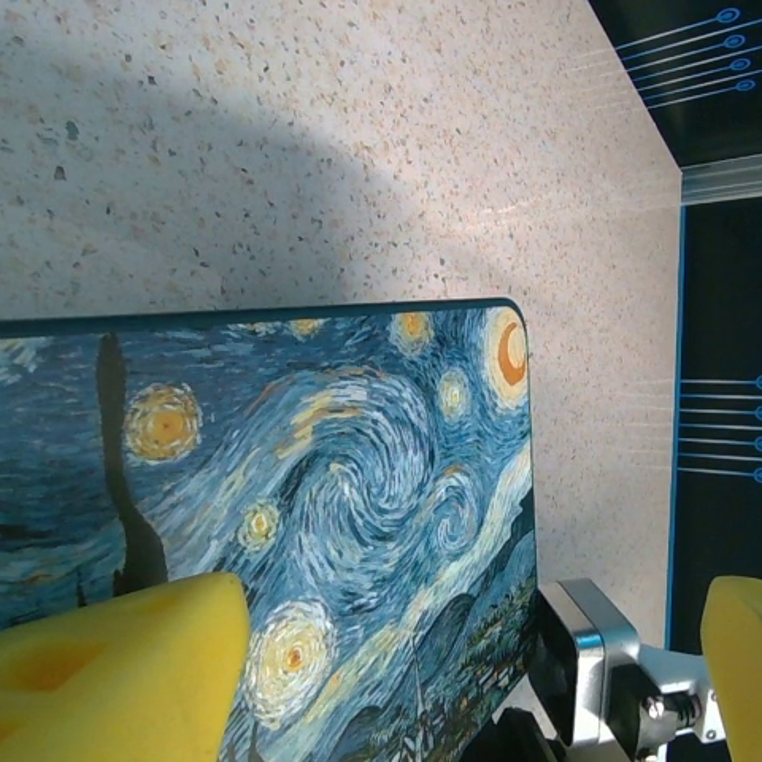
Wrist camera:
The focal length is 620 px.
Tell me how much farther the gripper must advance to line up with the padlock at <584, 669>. 0.064 m
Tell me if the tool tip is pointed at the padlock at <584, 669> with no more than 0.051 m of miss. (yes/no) no
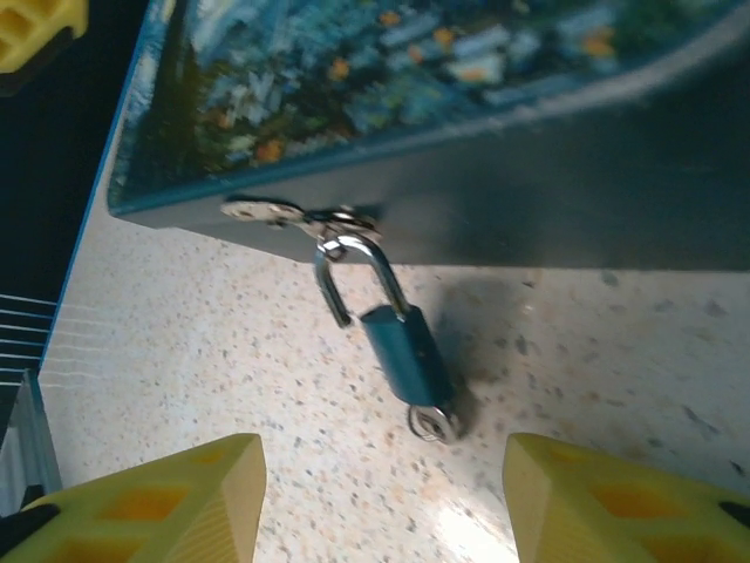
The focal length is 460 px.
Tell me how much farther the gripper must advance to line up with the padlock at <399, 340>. 0.026 m
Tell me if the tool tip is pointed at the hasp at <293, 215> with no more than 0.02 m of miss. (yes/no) no
